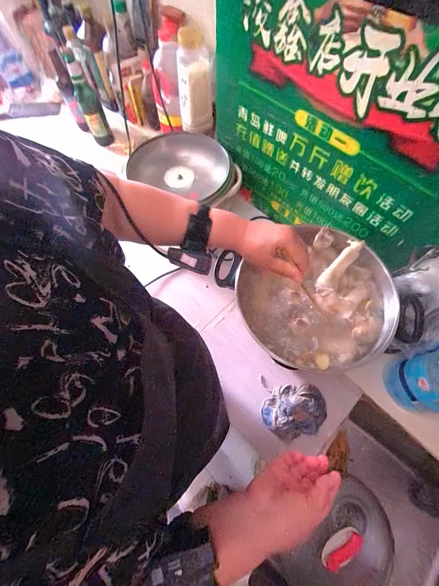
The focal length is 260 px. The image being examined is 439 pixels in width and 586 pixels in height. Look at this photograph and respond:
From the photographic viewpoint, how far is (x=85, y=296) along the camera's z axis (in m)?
0.240

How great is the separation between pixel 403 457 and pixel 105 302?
0.984 m

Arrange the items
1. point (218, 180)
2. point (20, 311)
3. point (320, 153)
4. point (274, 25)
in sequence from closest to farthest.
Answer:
1. point (20, 311)
2. point (274, 25)
3. point (320, 153)
4. point (218, 180)

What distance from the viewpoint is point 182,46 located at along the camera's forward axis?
2.264 feet

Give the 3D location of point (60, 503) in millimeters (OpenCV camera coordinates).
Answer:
(-102, 134, 166)

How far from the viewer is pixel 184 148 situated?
798 mm

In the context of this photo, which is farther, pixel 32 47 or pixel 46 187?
pixel 32 47

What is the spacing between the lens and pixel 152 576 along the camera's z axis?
0.248 m

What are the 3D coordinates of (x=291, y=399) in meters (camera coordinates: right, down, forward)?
(0.163, 0.241, 0.587)

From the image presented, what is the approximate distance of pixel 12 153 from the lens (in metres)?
0.224

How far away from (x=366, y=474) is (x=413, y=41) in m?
1.033

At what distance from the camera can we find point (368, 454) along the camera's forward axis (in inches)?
32.26

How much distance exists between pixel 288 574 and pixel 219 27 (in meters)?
1.342

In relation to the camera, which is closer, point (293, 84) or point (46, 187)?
point (46, 187)

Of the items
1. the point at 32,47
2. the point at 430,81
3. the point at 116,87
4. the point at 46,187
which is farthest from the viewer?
the point at 32,47

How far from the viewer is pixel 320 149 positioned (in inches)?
21.79

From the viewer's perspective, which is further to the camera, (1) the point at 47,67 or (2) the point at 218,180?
(1) the point at 47,67

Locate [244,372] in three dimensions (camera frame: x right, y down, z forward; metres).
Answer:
(0.061, 0.199, 0.648)

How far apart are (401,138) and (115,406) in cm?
56.9

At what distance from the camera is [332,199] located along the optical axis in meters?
0.620

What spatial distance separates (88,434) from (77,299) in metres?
0.111

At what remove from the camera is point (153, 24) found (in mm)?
827

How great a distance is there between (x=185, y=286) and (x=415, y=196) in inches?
21.54
